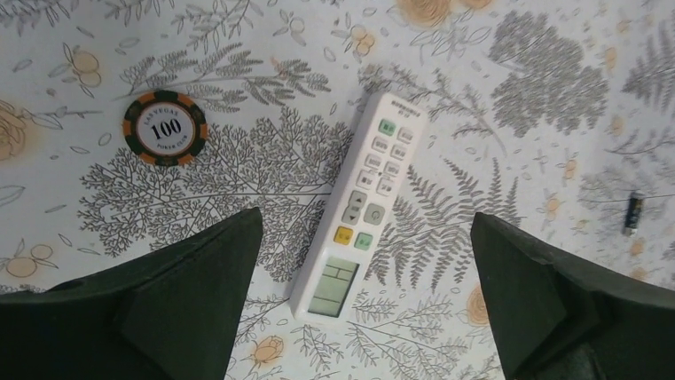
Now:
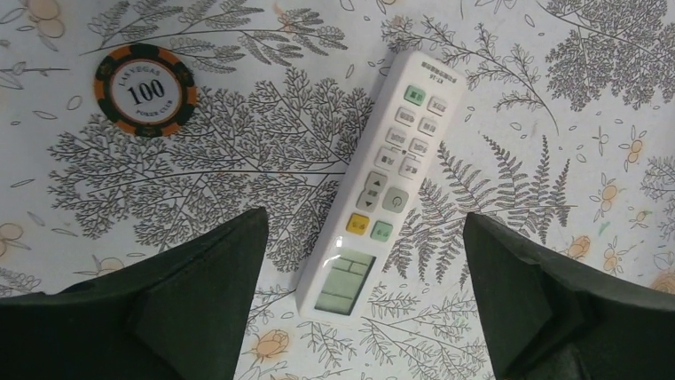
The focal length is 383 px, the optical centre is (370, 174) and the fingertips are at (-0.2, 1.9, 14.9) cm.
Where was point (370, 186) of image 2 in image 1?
[352, 203]
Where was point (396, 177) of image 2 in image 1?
[374, 194]
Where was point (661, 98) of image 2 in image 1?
[586, 125]
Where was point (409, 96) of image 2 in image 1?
[382, 128]
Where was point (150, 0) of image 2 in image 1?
[171, 55]
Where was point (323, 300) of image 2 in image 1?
[314, 304]
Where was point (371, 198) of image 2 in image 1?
[354, 213]
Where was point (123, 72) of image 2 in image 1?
[148, 113]
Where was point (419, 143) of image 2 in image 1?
[391, 166]
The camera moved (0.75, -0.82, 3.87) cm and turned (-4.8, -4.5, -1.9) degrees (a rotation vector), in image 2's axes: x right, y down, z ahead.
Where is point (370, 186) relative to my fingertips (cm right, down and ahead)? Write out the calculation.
In image 1: (352, 203)
Lens distortion: small
With the camera's turn undone = (352, 203) rotated by (4.8, 4.5, 1.9) degrees = (382, 171)
Disparity in y = 171 - 186 = -15 px
Pixels from centre = 171 - 174 = -3 px
Depth = (focal length · move down - pixels from centre · move ahead) / disparity = (383 · (-0.82) - (-3) · 3.87) / (-15) = (-314.06 - (-11.61)) / (-15) = -302.45 / (-15) = 20.2 cm
Right of the camera = (x - centre x) · depth / focal length = (370 - 370) · 20.2 / 383 = 0.0 cm
Down from the camera = (y - centre y) · depth / focal length = (186 - 174) · 20.2 / 383 = 0.6 cm
From the fingertips = (right, down, depth) - fingertips = (0.0, 0.6, 20.2) - (-0.2, 1.9, 14.9) = (0.2, -1.3, 5.3) cm
Between the fingers? no
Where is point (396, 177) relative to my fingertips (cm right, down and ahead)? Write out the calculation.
In image 1: (374, 194)
Lens distortion: small
With the camera's turn undone = (374, 194) rotated by (4.8, 4.5, 1.9) degrees = (404, 163)
Disparity in y = 163 - 177 = -14 px
Pixels from centre = 163 - 174 = -11 px
Depth = (focal length · move down - pixels from centre · move ahead) / disparity = (383 · (-0.82) - (-11) · 3.87) / (-14) = (-314.06 - (-42.57)) / (-14) = -271.49 / (-14) = 19.4 cm
Right of the camera = (x - centre x) · depth / focal length = (396 - 370) · 19.4 / 383 = 1.3 cm
Down from the camera = (y - centre y) · depth / focal length = (177 - 174) · 19.4 / 383 = 0.2 cm
From the fingertips = (right, down, depth) - fingertips = (1.3, 0.2, 19.4) - (-0.2, 1.9, 14.9) = (1.5, -1.7, 4.5) cm
Between the fingers? no
